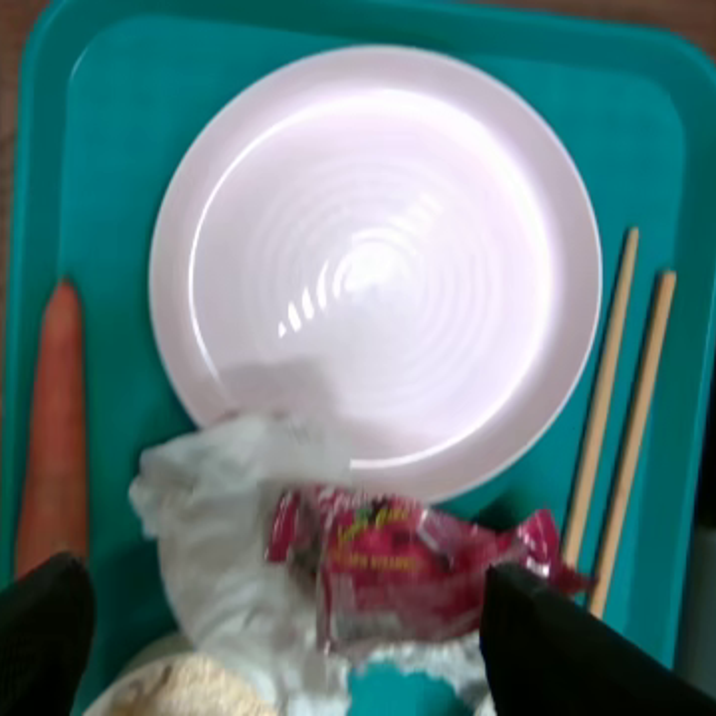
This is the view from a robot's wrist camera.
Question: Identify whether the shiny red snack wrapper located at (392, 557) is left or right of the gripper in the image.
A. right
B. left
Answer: A

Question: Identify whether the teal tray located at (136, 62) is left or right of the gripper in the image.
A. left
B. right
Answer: A

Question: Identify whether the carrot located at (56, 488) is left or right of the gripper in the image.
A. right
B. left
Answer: B

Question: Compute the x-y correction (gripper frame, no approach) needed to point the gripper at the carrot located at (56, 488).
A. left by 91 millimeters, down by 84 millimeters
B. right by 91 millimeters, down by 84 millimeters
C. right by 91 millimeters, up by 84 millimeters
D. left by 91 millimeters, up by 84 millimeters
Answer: A

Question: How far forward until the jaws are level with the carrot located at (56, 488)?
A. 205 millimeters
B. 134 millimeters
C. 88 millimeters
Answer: B

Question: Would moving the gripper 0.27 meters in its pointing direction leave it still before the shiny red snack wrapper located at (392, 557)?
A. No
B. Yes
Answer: A

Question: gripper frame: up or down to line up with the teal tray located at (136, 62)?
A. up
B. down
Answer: A

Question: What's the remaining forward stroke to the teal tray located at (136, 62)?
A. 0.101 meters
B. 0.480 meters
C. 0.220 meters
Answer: C

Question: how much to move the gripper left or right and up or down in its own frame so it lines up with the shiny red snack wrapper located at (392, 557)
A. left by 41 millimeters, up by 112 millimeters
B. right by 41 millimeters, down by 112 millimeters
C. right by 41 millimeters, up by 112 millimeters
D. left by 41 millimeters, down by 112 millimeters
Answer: B

